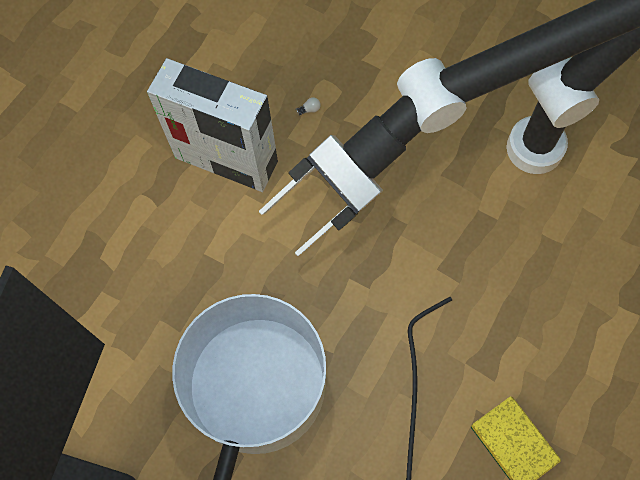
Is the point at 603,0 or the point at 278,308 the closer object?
the point at 603,0

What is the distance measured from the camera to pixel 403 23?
135.2cm

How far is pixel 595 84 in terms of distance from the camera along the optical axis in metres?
1.05

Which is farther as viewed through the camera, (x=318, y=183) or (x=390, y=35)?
(x=390, y=35)

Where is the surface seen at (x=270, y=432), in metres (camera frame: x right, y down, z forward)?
(-0.069, 0.269, 1.113)

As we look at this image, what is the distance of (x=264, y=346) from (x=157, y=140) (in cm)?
38.5

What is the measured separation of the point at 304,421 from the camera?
1008 millimetres

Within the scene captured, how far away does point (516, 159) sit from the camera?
4.049 feet

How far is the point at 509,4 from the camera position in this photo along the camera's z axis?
136.1 cm

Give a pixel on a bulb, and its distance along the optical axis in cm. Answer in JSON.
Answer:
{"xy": [308, 106], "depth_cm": 127.7}

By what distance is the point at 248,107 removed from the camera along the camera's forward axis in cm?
106.9

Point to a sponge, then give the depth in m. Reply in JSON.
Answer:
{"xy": [515, 442], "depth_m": 1.081}

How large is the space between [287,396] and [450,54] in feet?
2.05

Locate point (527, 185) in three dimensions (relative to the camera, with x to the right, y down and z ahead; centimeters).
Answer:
(32.3, -8.5, 124.1)

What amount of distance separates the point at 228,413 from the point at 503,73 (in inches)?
23.34

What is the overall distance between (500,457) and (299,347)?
31.6 centimetres

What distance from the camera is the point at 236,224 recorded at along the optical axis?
122.9 centimetres

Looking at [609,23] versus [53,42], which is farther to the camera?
[53,42]

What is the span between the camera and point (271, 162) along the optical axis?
1229mm
